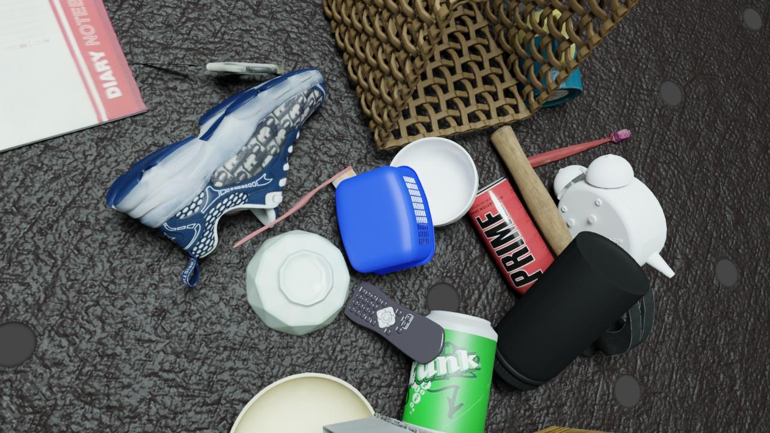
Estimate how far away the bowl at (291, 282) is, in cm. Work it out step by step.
Edge pixels: (297, 230), (297, 335)
True span parallel to the image plane ≈ 11.3 cm
Span in pixels = 335 - 230 = 105 px
Focal length ≈ 550 px
Distance from the camera = focal length × true span / span in pixels = 550 × 11.3 / 105 = 59.2 cm
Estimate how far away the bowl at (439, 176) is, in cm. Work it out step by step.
Edge pixels: (412, 142), (464, 215)
True span parallel to the image plane ≈ 10.6 cm
Span in pixels = √((464 - 412)² + (215 - 142)²) = 90 px
Distance from the camera = focal length × true span / span in pixels = 550 × 10.6 / 90 = 64.8 cm
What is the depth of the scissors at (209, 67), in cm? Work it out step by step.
Edge pixels: (130, 65), (284, 69)
True span parallel to the image plane ≈ 17.0 cm
Span in pixels = √((284 - 130)² + (69 - 65)²) = 154 px
Distance from the camera = focal length × true span / span in pixels = 550 × 17.0 / 154 = 60.7 cm
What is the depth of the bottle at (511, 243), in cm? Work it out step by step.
Edge pixels: (479, 190), (534, 282)
True span parallel to the image plane ≈ 13.2 cm
Span in pixels = √((534 - 479)² + (282 - 190)²) = 107 px
Distance from the camera = focal length × true span / span in pixels = 550 × 13.2 / 107 = 67.9 cm
